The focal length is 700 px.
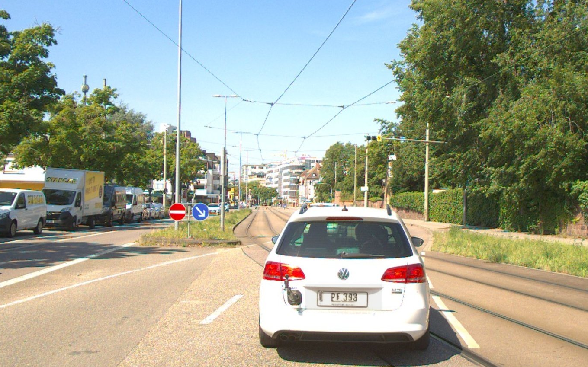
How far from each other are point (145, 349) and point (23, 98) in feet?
100

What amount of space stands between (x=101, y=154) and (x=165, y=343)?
49.0 metres

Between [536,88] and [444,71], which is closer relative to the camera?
[536,88]

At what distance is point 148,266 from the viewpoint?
15667 millimetres

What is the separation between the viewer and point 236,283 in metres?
12.6

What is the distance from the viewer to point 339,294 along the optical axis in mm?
6129

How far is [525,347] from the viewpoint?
7.23 meters

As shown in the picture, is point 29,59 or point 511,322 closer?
point 511,322

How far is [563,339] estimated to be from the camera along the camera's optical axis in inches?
298

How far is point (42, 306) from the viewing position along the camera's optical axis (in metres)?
9.86

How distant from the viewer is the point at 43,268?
14948mm

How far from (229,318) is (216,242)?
1510 centimetres

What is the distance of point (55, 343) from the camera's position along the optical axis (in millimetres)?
7333

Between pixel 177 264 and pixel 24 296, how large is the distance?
5942 mm

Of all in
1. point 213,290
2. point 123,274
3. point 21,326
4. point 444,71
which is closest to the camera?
point 21,326

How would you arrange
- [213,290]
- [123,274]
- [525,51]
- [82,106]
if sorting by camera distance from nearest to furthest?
[213,290], [123,274], [525,51], [82,106]

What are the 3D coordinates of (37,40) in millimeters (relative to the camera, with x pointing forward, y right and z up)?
(34924, -12553, 6691)

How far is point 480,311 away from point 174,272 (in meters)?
6.93

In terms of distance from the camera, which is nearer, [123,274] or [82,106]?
[123,274]

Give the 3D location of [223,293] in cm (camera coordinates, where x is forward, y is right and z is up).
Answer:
(1115, -111, -167)

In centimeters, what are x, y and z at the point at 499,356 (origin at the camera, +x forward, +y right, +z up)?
(684, 204, -164)

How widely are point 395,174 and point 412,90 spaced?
107ft

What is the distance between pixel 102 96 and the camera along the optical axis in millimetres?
52173
